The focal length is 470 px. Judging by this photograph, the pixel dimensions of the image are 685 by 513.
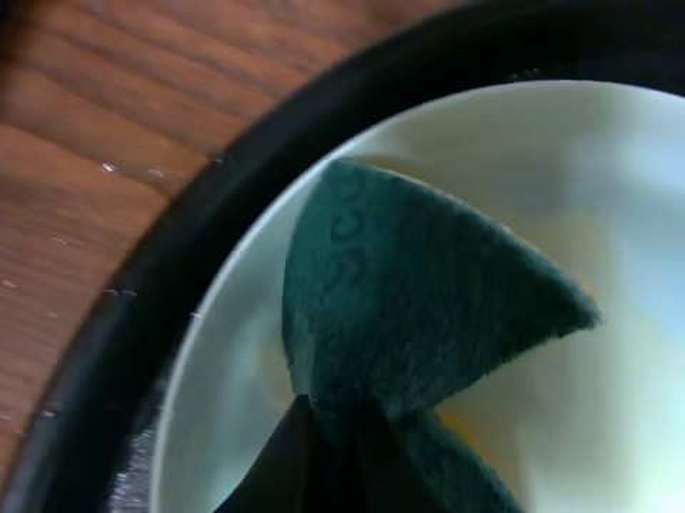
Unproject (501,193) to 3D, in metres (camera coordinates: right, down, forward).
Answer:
(0.043, -0.017, 0.126)

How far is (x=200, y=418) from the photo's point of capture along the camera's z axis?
113 mm

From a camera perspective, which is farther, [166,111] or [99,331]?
[166,111]

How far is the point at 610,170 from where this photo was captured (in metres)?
0.126

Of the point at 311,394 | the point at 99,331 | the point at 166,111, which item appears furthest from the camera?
the point at 166,111

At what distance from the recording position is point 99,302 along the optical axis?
122mm

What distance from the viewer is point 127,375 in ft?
0.368

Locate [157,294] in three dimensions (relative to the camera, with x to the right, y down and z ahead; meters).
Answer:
(-0.045, 0.009, 0.112)

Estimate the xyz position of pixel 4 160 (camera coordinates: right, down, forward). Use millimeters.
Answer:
(-94, -27, 126)

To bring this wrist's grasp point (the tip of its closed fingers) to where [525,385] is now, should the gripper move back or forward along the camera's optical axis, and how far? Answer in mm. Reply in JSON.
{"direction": "forward", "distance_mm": 26}

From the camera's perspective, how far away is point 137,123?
0.129 m

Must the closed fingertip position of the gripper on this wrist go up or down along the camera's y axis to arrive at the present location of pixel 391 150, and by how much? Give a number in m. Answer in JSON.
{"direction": "up", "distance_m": 0.061}

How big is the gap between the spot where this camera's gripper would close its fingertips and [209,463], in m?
0.040

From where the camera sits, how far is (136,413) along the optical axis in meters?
0.114

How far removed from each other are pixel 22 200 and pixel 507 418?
143 millimetres

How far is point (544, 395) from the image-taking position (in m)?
0.121

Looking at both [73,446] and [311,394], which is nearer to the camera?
[311,394]

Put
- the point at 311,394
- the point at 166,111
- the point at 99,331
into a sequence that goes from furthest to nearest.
the point at 166,111 > the point at 99,331 > the point at 311,394

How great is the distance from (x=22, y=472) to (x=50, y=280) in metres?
0.048

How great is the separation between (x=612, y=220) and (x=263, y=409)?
0.347 feet

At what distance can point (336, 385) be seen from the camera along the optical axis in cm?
8.6

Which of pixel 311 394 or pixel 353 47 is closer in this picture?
pixel 311 394

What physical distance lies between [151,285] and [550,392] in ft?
0.344

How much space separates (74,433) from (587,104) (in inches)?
5.99

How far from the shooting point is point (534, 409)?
0.121m

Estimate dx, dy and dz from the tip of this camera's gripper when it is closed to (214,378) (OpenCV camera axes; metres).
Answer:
(-0.029, -0.004, 0.018)

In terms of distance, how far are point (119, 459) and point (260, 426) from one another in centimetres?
3.6
